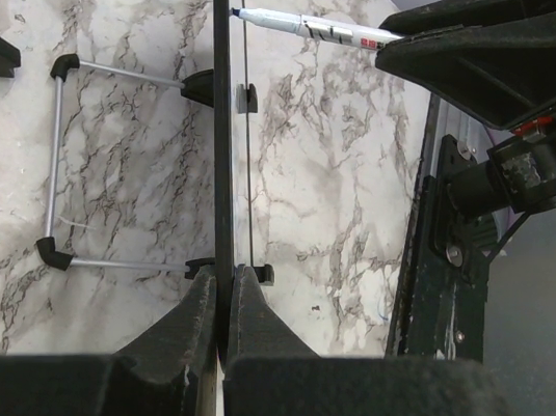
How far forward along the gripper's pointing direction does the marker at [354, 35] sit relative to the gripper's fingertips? Something like 127 millimeters.
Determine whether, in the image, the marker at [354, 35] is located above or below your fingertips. In the image, the marker at [354, 35] is above the fingertips.
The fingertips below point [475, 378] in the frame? No.
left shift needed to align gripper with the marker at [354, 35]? no
